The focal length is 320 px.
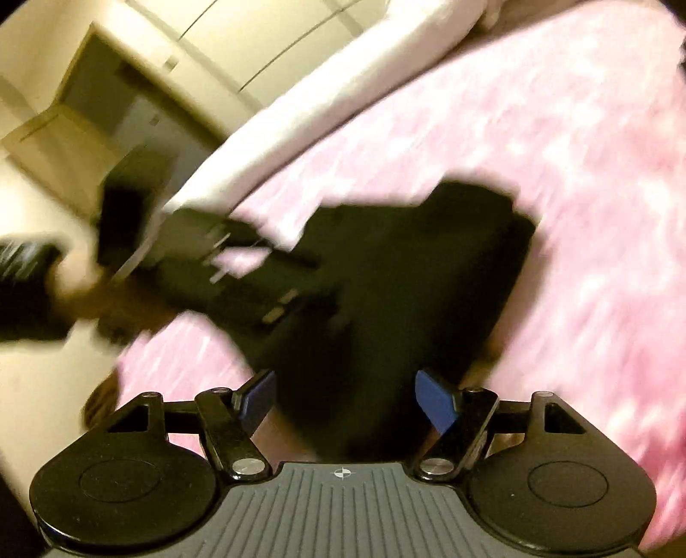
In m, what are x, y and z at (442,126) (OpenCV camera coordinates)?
(0.147, -0.236, 0.385)

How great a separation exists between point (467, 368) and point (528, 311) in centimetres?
6.0

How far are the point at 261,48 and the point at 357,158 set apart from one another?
1.766m

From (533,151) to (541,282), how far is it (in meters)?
0.160

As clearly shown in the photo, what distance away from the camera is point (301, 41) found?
4.879ft

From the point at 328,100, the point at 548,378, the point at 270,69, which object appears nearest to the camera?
the point at 548,378

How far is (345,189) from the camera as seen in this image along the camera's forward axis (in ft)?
1.514

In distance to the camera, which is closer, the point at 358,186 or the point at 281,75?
the point at 358,186

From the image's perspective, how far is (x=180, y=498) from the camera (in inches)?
1.72

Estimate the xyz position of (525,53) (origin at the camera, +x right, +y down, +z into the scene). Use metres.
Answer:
(0.317, -0.407, 0.342)

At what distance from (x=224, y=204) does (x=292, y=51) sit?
1.423m

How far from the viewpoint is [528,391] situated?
0.534 feet

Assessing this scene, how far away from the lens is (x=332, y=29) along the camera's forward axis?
141.6 cm

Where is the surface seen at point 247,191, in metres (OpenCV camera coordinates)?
(-0.259, -0.290, 0.837)

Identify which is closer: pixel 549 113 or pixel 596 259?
pixel 596 259

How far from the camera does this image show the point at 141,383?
676 millimetres

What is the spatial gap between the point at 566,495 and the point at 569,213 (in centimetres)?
23.7

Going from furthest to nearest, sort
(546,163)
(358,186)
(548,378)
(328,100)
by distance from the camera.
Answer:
(328,100)
(358,186)
(546,163)
(548,378)

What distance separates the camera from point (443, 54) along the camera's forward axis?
0.533m

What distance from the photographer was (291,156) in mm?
743

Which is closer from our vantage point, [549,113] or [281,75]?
[549,113]

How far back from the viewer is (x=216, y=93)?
179.0cm

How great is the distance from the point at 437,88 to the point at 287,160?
0.424m
